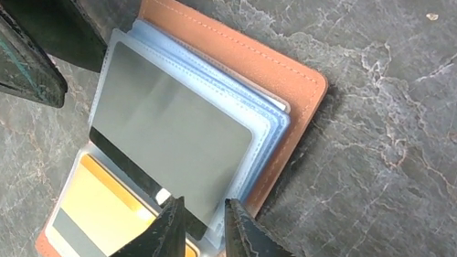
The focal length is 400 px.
- Before grasping the yellow card at 98,207, does the gripper need to go left?
- Yes.
- find the forward offset of the yellow card at 98,207 from the fingertips along the gripper's pointing direction
In cm, please. No need to be exact.
- 3 cm.
